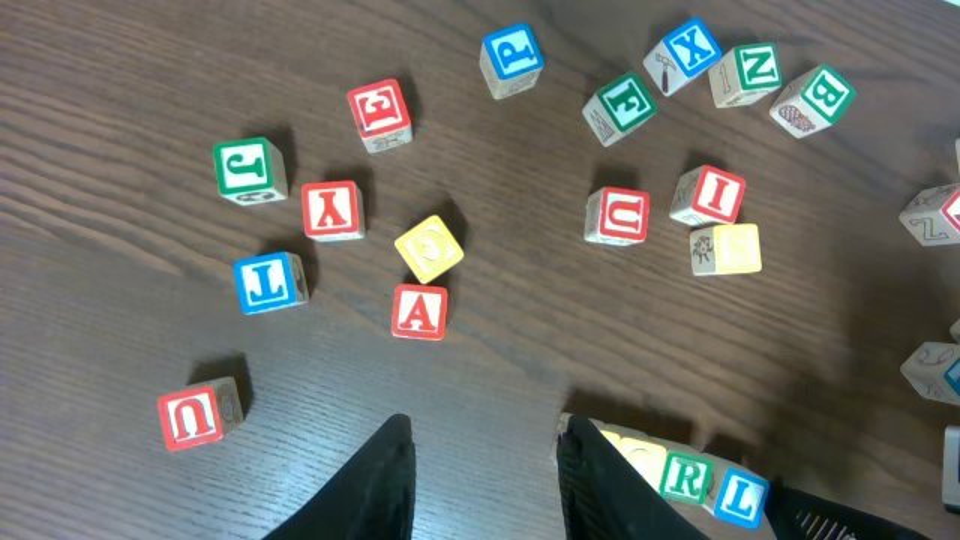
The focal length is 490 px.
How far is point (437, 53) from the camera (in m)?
0.32
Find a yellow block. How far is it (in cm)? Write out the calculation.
Position in the image: (428, 246)
Edges: (414, 227), (445, 271)
Size in the image = √((445 - 414)² + (271 - 227)²) = 54 px
Real size ≈ 3.1 cm
Depth = focal length × real size / size in the image = 490 × 3.1 / 54 = 28.1 cm
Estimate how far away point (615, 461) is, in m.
0.07
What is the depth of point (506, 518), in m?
0.31
